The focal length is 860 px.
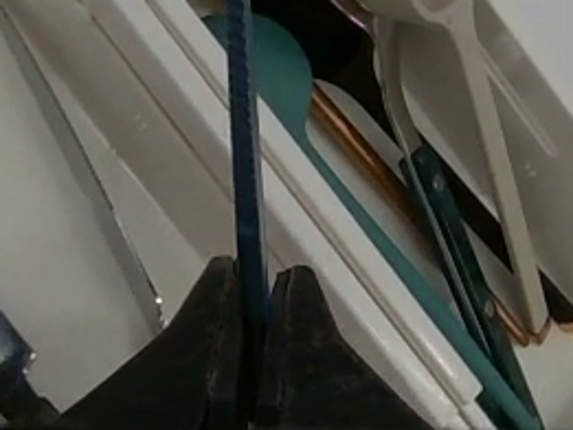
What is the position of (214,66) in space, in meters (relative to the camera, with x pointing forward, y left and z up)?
(0.210, 0.018, 0.036)

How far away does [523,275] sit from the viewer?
0.287m

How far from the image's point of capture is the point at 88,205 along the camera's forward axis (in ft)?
0.819

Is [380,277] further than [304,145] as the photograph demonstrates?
No

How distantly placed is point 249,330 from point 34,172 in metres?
0.153

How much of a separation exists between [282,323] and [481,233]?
190mm

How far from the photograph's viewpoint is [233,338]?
106 mm

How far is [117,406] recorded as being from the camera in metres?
0.085

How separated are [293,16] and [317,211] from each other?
72mm

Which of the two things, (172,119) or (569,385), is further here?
(569,385)

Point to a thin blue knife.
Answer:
[238, 62]

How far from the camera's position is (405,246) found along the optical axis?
0.920ft

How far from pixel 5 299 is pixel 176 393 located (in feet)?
0.529

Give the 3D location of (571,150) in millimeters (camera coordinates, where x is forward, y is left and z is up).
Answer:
(265, -89, 20)

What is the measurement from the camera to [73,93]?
0.820 feet

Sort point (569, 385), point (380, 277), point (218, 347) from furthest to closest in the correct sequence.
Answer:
point (569, 385) → point (380, 277) → point (218, 347)

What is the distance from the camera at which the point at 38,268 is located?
0.790 ft

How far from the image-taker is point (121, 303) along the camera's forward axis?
0.249 metres
